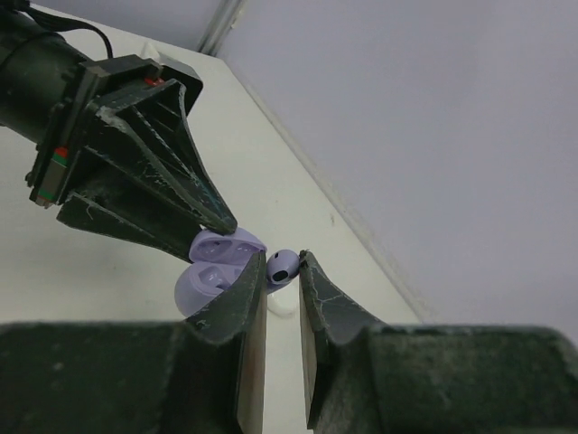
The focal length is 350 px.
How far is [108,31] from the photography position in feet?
1.871

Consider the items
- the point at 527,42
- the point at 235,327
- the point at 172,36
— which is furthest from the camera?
the point at 172,36

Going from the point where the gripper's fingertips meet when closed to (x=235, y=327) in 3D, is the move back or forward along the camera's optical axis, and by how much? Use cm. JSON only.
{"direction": "back", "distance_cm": 7.7}

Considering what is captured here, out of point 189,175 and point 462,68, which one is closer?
point 189,175

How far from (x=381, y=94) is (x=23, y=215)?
518 millimetres

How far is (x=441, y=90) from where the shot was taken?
528 millimetres

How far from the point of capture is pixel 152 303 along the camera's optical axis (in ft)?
1.061

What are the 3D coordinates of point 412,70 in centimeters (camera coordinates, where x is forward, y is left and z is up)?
(54.8, -19.3, 23.1)

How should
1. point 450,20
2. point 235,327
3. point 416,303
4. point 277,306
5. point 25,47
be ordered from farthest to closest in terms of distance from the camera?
point 416,303
point 450,20
point 277,306
point 25,47
point 235,327

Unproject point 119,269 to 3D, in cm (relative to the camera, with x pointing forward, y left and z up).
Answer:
(32.5, 15.7, -4.8)

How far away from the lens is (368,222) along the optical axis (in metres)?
0.638

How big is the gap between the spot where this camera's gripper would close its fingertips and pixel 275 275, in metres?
0.012

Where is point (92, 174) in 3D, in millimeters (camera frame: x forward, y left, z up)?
(180, 101, 23)

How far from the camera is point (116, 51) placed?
54.6cm

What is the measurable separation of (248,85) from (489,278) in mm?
585

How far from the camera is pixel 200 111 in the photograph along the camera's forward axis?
58.8 cm

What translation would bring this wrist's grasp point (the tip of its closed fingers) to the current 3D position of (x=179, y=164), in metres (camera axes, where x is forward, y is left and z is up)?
(0.033, 0.055, 0.045)

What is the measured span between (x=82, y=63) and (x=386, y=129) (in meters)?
0.512

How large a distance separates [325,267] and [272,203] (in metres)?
0.126

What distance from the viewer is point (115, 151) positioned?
15.8 cm

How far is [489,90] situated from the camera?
490 millimetres

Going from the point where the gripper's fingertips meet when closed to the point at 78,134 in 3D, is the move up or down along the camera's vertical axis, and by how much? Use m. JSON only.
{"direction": "up", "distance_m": 0.054}

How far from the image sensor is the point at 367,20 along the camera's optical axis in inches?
22.76

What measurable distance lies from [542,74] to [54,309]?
23.58 inches

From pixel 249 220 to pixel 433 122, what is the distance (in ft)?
1.049

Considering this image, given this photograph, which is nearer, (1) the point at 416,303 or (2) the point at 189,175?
(2) the point at 189,175
